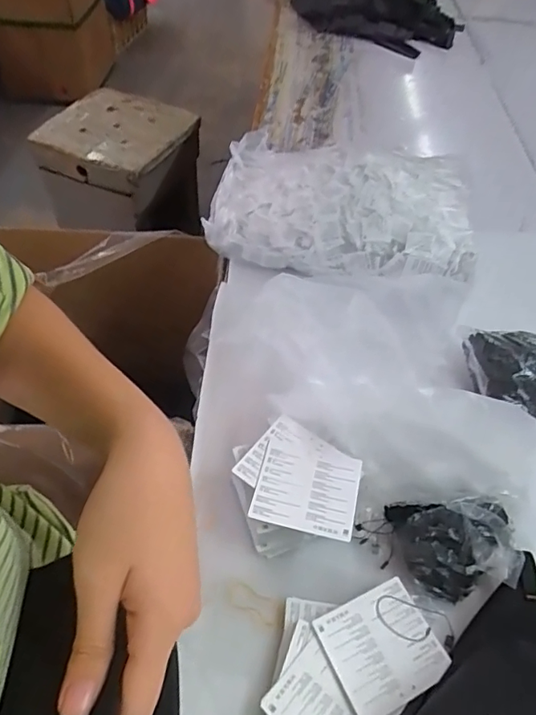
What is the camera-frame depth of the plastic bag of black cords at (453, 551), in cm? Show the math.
Edges: (401, 553), (523, 553)
Actual size across the view ≈ 12.1 cm
Size in the image = 523 - 401 = 122 px
Focal length ≈ 520 px
Depth = focal length · actual size / size in the image = 520 · 12.1 / 122 = 51.6 cm
